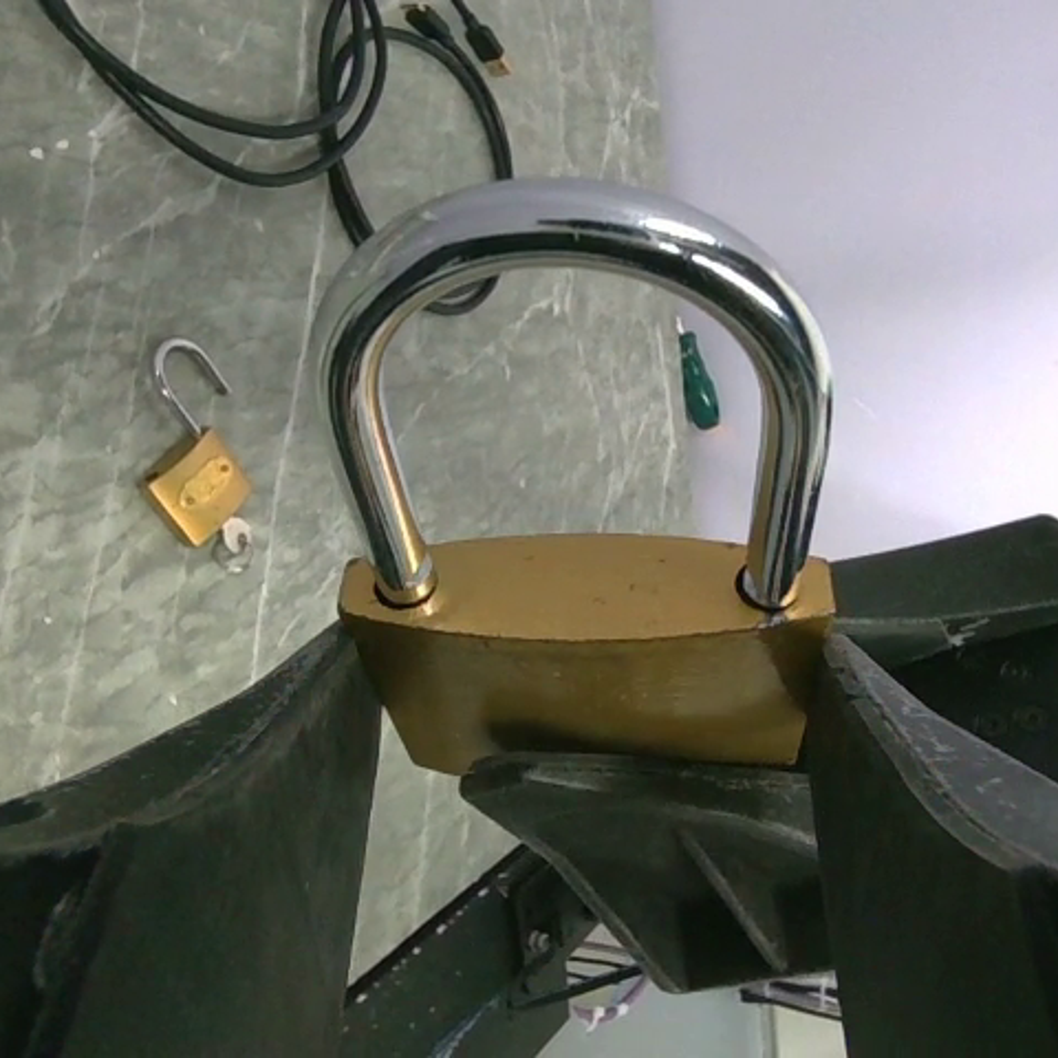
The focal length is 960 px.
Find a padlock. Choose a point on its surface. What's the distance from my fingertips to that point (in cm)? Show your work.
Where the fingertips would meet: pixel (606, 647), depth ≈ 14.9 cm
Padlock: pixel (605, 644), depth ≈ 12.0 cm
Ahead = object depth - fingertip depth = 12.0 - 14.9 = -2.9 cm
Right of the fingertips ≈ 0.1 cm
Down from the fingertips ≈ -0.4 cm
Distance = √(ahead² + right² + down²) = √((-2.9)² + 0.1² + (-0.4)²) = 2.9 cm
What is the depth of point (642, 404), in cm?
73.5
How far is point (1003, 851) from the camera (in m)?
0.070
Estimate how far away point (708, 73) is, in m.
0.805
